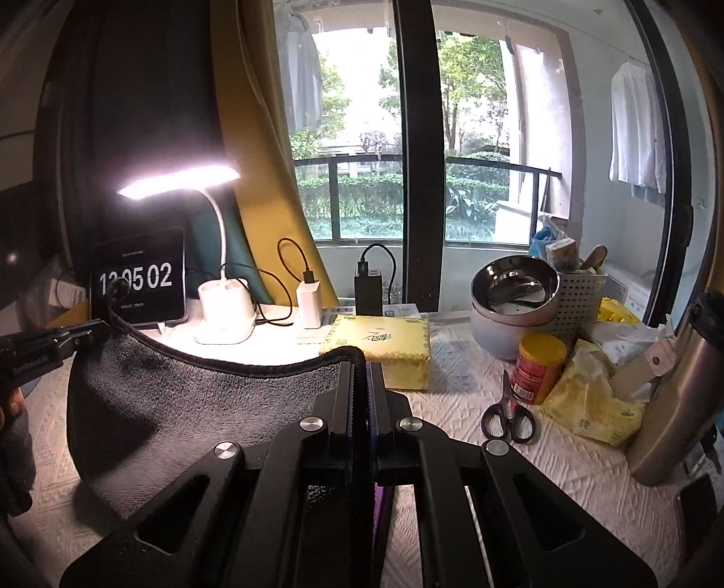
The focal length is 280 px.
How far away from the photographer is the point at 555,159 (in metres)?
1.592

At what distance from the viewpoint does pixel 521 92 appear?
1.683 m

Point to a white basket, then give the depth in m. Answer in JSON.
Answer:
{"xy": [581, 296], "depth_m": 0.295}

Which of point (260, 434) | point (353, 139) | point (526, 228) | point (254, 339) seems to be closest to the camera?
point (260, 434)

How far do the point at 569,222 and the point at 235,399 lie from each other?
232.6cm

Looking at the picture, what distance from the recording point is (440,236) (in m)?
0.509

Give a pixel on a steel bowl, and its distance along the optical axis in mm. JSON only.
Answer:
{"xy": [513, 282], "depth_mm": 336}

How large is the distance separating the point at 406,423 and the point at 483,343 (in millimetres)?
303

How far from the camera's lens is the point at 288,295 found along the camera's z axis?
43.7cm

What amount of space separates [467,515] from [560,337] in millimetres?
386

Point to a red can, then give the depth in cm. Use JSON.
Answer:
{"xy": [539, 368], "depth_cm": 23.4}

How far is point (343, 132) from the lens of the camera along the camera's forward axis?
1665 millimetres

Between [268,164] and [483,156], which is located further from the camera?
[483,156]

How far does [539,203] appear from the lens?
1.826m

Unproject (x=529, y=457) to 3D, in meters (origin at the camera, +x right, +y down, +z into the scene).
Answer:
(0.158, 0.149, 0.188)

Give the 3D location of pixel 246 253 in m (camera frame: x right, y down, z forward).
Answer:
(-0.191, -0.071, 0.447)

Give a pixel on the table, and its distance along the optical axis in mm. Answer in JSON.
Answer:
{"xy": [453, 361], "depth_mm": 343}

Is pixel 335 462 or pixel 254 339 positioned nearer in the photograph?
pixel 335 462

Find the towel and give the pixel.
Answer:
(180, 406)

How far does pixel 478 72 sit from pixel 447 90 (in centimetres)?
37.5

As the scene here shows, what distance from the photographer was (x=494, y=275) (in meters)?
0.353

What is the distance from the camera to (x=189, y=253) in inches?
18.10
